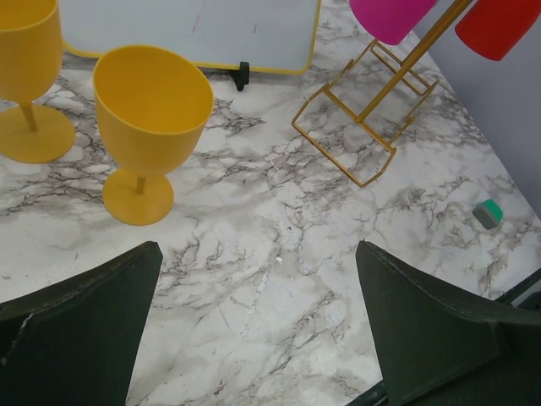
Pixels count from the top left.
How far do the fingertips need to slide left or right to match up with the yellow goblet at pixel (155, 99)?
95 mm to the left
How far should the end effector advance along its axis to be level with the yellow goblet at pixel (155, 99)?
172 mm
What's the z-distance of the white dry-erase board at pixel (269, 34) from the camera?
482 mm
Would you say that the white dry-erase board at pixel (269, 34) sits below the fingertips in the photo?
no
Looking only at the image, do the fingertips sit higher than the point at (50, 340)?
yes
